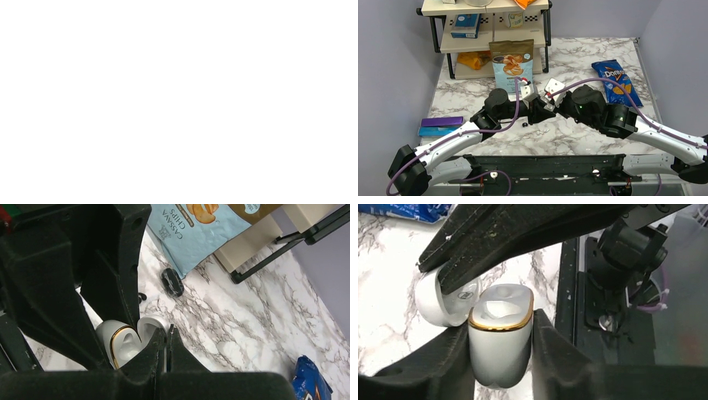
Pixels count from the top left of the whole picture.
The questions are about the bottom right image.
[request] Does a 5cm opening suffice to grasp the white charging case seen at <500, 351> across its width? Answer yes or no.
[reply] Yes.
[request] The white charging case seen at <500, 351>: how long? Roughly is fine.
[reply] It's about 4cm long.
